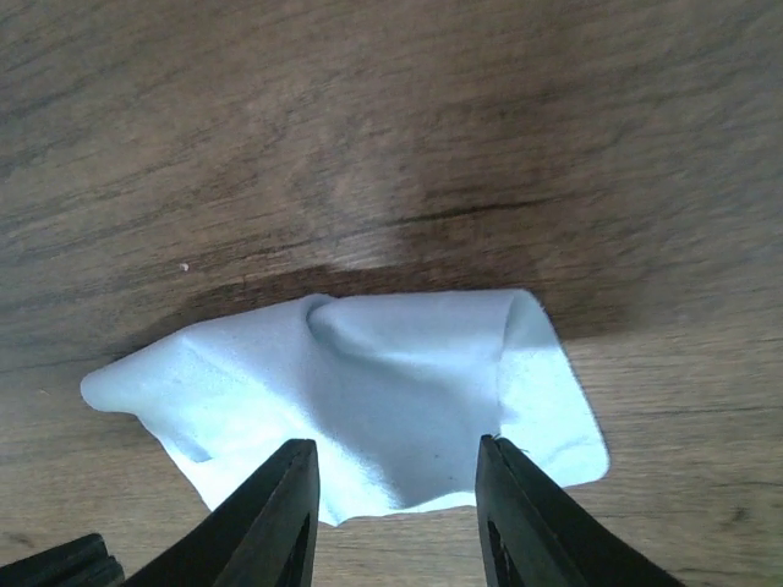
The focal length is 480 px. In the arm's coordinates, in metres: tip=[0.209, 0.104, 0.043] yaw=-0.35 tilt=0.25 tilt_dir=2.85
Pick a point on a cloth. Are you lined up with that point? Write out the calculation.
Cloth: pixel (398, 379)
Going straight down, the gripper lands at: (418, 402)
Gap right in the image ~ -0.005 m
Gap up in the image ~ 0.006 m
Image right, in the arm's axes = (cos(yaw), sin(yaw)) = (cos(-0.35), sin(-0.35)) = (0.939, -0.343)
Image up, in the arm's axes = (-sin(yaw), cos(yaw)) = (0.343, 0.939)
Move = gap right * image right + gap up * image up = -0.005 * (0.939, -0.343) + 0.006 * (0.343, 0.939) = (-0.003, 0.007) m
Target = tip + move = (0.209, 0.104) + (-0.003, 0.007) = (0.206, 0.111) m
Distance to move = sqrt((-0.003)**2 + 0.007**2) = 0.008 m
Lined up (within 0.02 m)? 0.008 < 0.02, so yes
